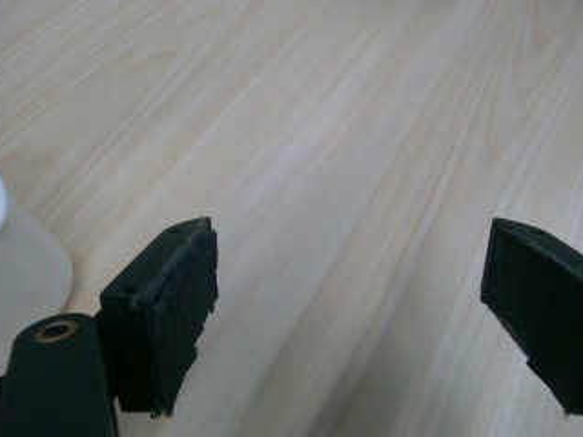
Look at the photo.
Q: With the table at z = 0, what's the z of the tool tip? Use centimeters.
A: 3.8 cm
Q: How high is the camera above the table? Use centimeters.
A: 14.2 cm
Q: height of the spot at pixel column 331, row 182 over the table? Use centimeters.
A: 0.0 cm
